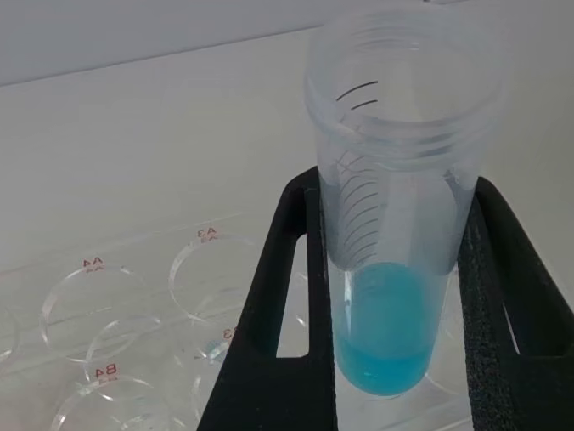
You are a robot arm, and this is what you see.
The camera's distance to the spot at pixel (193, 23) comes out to 33.6cm.
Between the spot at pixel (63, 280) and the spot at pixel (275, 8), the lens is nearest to the spot at pixel (63, 280).
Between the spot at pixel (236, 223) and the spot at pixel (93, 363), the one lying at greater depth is the spot at pixel (236, 223).
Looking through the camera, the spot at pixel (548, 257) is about 26.4cm away.
